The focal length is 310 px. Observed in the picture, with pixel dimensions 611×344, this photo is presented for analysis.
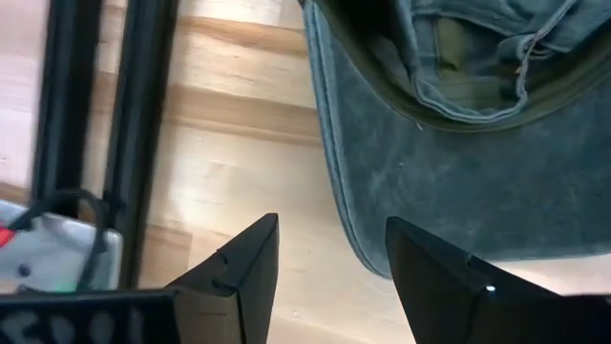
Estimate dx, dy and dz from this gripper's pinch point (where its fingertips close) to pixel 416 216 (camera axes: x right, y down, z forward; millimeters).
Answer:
(47, 3, 54)

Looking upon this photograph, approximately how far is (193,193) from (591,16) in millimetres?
235

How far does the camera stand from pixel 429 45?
15.9 cm

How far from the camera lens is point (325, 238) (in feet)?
0.630

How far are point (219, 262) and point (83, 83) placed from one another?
19.7 cm

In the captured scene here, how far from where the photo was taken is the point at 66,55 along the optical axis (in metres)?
0.194

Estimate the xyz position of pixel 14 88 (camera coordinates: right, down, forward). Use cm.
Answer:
(-20.1, -5.9, 21.0)

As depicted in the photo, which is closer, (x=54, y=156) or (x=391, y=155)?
(x=391, y=155)

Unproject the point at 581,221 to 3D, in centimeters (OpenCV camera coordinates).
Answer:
(13.8, 2.3, 15.5)

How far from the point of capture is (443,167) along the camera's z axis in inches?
6.33

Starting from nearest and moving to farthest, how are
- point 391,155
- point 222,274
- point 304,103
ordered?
point 222,274 < point 391,155 < point 304,103

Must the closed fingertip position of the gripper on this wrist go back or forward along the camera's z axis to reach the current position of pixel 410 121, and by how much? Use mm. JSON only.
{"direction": "forward", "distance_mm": 46}

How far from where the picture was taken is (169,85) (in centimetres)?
20.4

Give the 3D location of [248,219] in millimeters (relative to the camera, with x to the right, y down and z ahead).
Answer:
(-38, 29, 200)

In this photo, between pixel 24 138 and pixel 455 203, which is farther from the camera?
pixel 24 138

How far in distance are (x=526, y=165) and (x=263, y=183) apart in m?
0.146

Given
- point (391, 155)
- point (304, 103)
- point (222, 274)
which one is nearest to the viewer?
point (222, 274)

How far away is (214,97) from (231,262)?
0.153 meters

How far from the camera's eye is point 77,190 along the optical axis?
203 millimetres

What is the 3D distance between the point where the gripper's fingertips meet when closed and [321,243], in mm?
86

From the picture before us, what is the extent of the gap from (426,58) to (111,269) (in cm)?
22.7

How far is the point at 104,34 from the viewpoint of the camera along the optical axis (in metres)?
0.198

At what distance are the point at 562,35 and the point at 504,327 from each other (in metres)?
0.161

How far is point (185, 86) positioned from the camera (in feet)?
0.662

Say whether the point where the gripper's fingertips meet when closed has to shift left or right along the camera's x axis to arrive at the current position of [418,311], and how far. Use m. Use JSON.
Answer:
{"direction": "right", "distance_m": 0.019}

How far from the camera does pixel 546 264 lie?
0.554 ft

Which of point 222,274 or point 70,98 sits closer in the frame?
point 222,274
